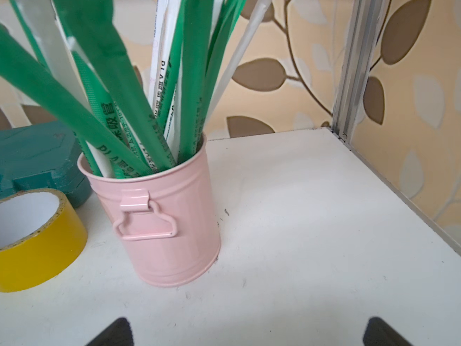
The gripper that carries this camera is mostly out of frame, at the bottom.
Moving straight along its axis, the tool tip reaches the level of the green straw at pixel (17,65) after 4 centimeters.
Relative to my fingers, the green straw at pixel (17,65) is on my left.
